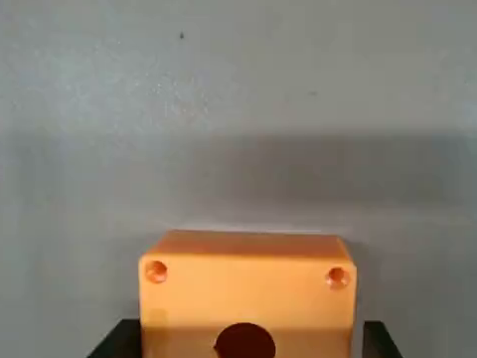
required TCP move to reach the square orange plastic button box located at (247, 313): left by 0 centimetres / up by 1 centimetre / back by 2 centimetres
